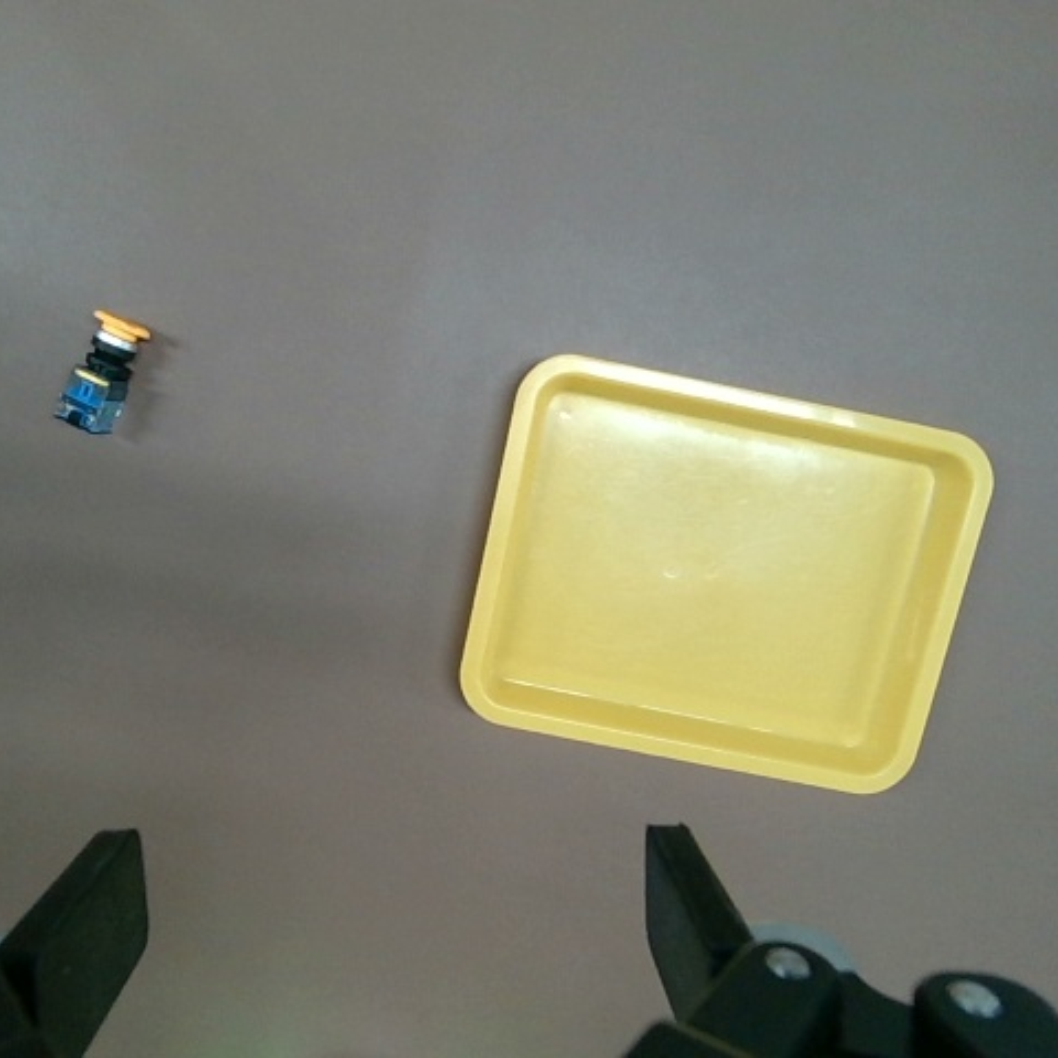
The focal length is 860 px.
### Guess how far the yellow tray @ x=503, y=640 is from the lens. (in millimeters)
Roughly 627 mm from the viewpoint.

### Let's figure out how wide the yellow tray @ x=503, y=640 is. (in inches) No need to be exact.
About 13 in, judging by the image.

